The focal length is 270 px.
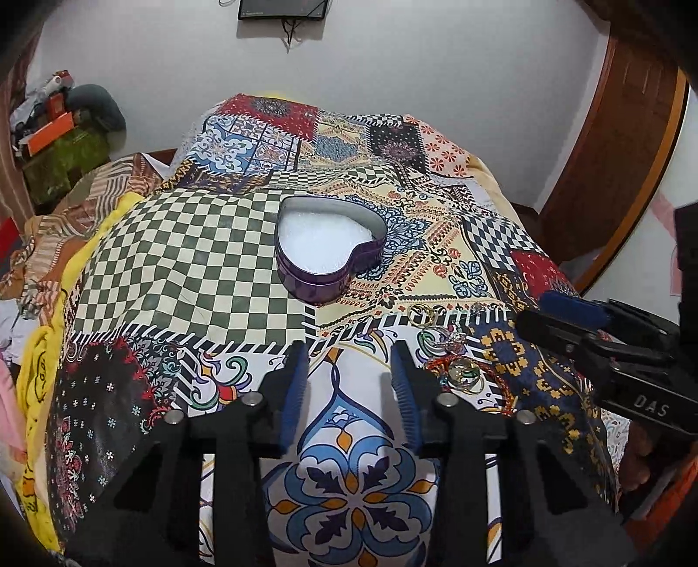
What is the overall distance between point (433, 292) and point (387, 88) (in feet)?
4.504

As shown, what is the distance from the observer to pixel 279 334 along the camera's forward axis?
0.606ft

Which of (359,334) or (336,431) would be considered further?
(359,334)

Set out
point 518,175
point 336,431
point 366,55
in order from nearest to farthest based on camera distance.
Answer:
point 336,431 < point 366,55 < point 518,175

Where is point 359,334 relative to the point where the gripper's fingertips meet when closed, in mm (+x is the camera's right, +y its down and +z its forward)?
(6, -1, 38)

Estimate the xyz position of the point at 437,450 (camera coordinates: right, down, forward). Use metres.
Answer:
(0.026, 0.049, 0.064)

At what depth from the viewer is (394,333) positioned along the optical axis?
16.7 cm

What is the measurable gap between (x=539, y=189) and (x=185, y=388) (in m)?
2.431

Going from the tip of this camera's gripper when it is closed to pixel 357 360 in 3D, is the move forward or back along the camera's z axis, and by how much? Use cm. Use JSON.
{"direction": "forward", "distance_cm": 2.1}

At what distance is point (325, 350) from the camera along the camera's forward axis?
0.172 m

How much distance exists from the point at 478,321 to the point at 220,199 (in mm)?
274

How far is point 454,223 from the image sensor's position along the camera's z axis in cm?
27.3

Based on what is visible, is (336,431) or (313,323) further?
(313,323)

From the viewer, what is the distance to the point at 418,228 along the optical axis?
274 mm

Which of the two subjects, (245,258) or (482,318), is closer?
(482,318)

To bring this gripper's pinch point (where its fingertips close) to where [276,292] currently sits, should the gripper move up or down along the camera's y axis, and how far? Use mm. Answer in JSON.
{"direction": "up", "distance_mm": 26}

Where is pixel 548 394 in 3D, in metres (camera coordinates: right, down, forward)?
(0.139, 0.079, 0.137)

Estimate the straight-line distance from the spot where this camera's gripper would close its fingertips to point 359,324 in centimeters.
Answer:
4.7

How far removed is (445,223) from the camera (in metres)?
0.268

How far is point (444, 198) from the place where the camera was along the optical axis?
1.323ft

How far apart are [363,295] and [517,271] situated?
21.4cm

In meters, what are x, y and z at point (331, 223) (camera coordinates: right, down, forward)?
(-0.017, -0.053, 0.241)

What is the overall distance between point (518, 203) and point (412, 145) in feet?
5.629

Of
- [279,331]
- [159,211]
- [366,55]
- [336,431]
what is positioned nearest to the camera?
[336,431]

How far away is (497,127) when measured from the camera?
1.309 metres

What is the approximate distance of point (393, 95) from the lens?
1.156m

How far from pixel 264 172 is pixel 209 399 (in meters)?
0.372
